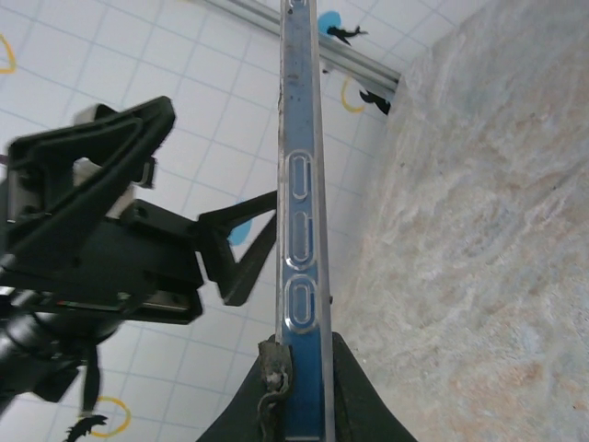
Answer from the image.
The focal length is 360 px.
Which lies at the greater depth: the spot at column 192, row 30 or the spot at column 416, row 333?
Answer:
The spot at column 192, row 30.
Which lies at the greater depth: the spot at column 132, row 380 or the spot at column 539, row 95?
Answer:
The spot at column 132, row 380.
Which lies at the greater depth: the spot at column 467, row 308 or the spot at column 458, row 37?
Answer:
The spot at column 458, row 37.
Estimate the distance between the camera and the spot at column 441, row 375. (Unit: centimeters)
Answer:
Approximately 33.1 cm.
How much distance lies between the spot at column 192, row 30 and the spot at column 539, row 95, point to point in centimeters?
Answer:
Approximately 56.6 cm.
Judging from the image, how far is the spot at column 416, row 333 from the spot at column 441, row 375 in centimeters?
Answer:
Approximately 5.8 cm.
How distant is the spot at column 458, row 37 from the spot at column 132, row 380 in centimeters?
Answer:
Approximately 75.3 cm.
